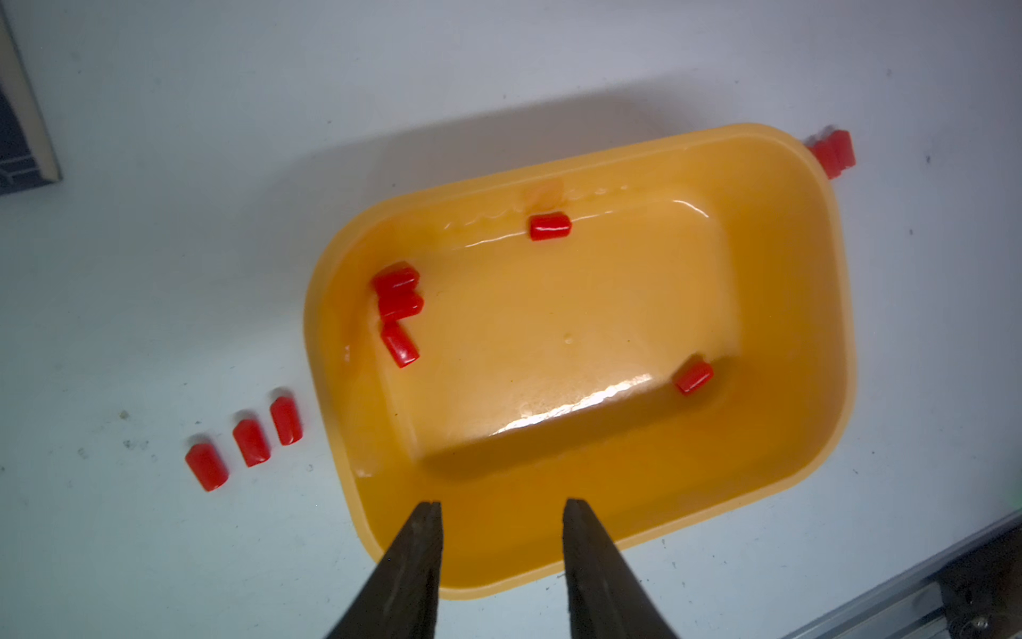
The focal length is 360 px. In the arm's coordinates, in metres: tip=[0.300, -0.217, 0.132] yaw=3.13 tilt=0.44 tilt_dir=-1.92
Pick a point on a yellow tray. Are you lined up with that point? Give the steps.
Yellow tray: at (537, 411)
Where the gripper would land: (475, 394)
Gap right in the picture ≈ 0.037 m
Gap up in the picture ≈ -0.012 m
Picture right, in the arm's axes = (cos(yaw), sin(yaw)) = (cos(3.13), sin(3.13)) = (-1.000, 0.012)
Picture up, in the arm's axes = (-sin(yaw), cos(yaw)) = (-0.012, -1.000)
Move = gap right × picture right + gap up × picture up = 0.037 × (-1.000, 0.012) + (-0.012) × (-0.012, -1.000) = (-0.037, 0.012) m
Goal = tip + move = (0.300, -0.217) + (-0.037, 0.012) = (0.263, -0.205) m
Length of the move = √((-0.037)² + 0.012²) = 0.039 m
Lined up (within 0.02 m)? 0.039 ≥ 0.02, so no
